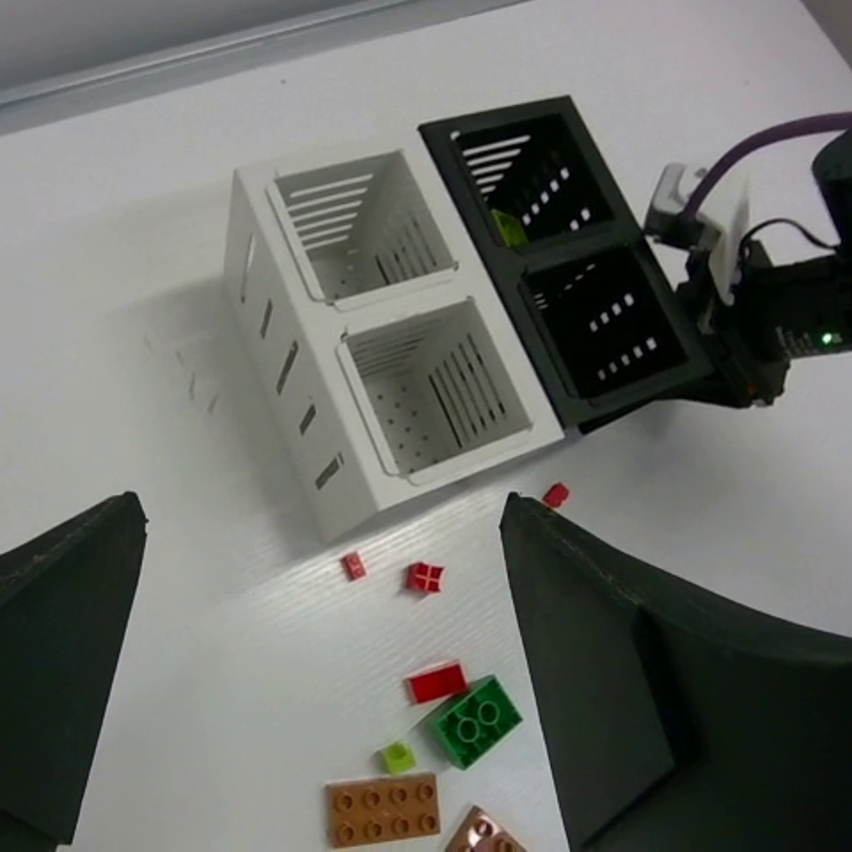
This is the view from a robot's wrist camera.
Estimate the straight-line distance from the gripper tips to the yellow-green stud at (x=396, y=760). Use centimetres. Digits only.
31.3
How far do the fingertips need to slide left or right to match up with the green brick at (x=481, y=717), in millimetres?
86 right
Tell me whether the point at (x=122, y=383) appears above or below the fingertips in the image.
above
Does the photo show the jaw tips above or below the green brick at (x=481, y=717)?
above
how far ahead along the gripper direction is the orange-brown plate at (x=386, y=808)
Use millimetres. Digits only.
5
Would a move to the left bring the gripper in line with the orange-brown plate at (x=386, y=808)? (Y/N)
N
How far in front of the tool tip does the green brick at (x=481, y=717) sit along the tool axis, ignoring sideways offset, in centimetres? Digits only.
5.2
